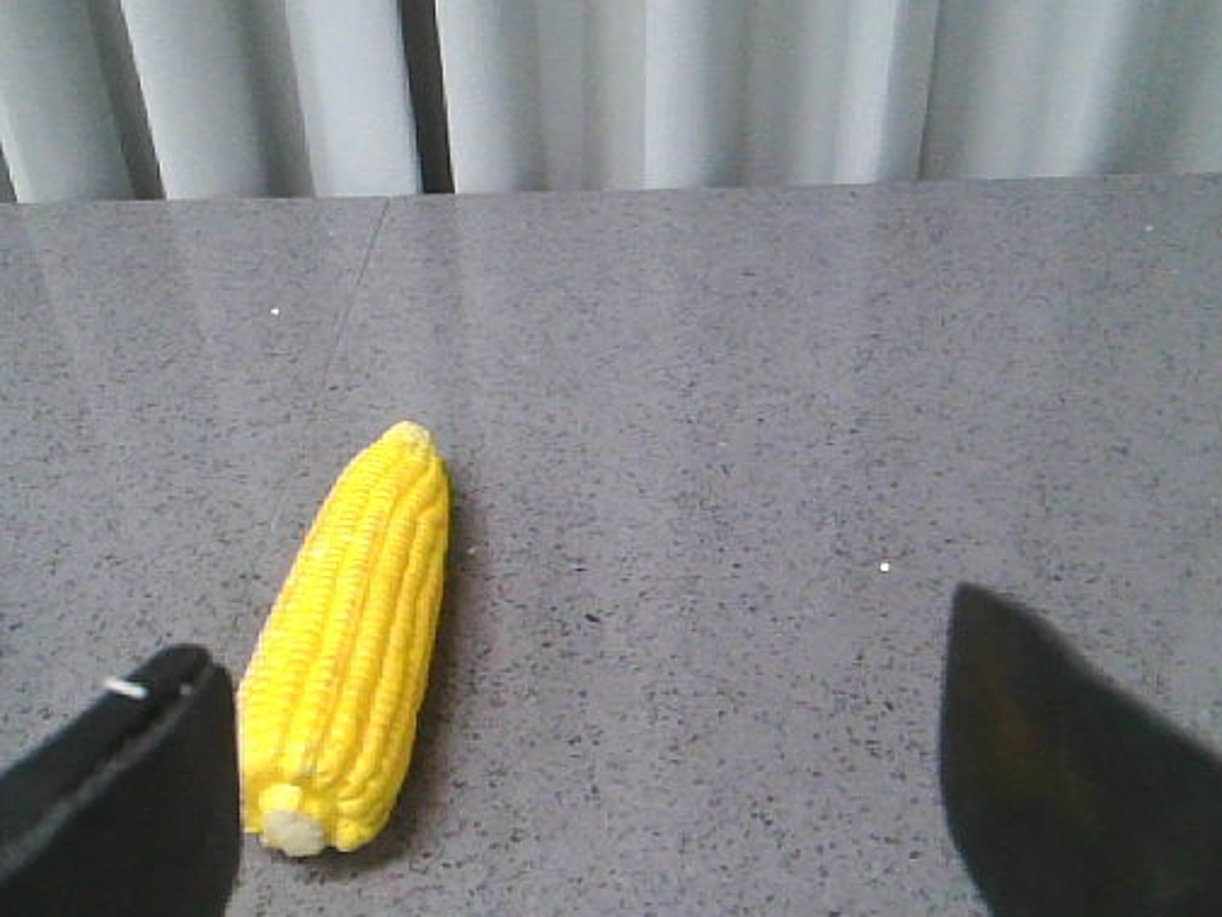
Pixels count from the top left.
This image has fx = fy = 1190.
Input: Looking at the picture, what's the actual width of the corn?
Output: It measures about 4.8 centimetres.
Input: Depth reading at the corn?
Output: The depth is 32.4 centimetres.
